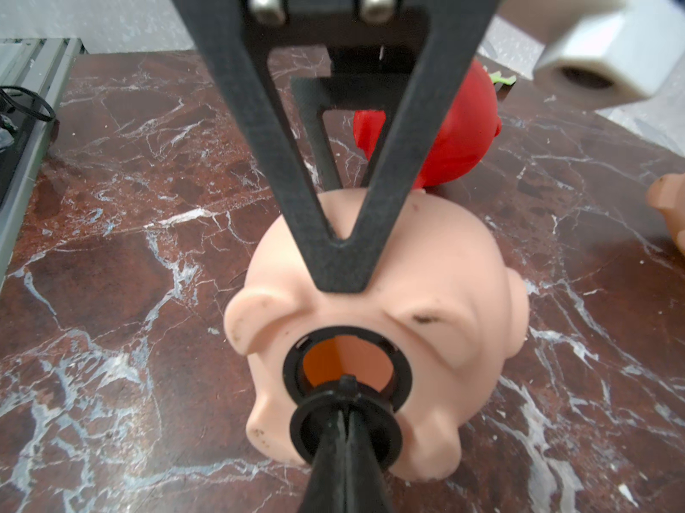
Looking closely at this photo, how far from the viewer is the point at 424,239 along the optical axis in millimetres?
94

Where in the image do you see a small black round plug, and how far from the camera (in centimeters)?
[309,429], 9.2 centimeters

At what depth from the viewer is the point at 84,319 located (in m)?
0.174

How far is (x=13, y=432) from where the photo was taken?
0.446 feet

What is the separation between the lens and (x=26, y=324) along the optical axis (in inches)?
6.65

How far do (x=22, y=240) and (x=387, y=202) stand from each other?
0.277m

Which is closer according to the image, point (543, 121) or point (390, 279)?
point (390, 279)

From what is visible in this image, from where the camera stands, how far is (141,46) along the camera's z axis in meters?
0.500

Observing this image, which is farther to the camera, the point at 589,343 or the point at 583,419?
the point at 589,343

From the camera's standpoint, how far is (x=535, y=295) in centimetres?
21.5

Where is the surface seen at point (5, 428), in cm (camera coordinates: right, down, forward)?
(-16.1, 7.7, 13.7)

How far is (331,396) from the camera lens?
8.6 cm

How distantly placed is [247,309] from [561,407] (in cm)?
18.6

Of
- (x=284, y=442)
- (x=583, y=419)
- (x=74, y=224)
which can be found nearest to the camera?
(x=284, y=442)

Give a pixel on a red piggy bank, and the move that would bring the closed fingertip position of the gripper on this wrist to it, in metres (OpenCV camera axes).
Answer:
(452, 133), offset (0.082, -0.137, 0.123)

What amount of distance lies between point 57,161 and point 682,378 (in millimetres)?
510

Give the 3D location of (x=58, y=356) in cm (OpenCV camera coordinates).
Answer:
(-15.8, 5.2, 15.9)

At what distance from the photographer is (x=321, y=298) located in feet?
0.285

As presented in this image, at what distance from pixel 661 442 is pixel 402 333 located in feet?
0.615
